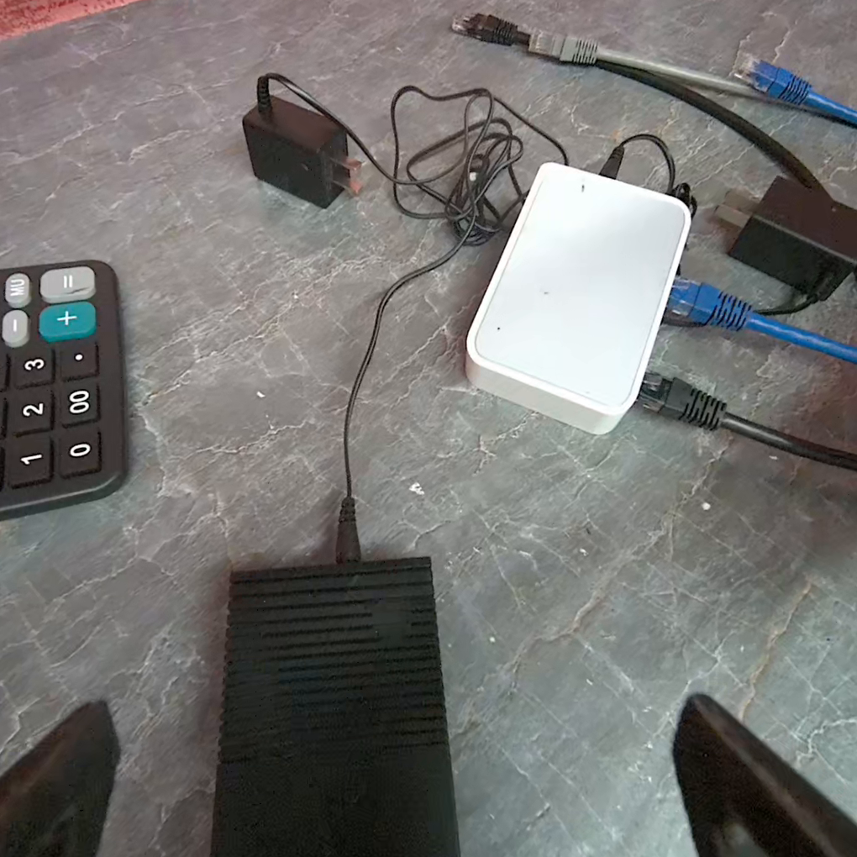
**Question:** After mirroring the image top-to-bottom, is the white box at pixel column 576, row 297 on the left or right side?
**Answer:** right

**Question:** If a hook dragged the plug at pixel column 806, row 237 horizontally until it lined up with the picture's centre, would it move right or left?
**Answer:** left

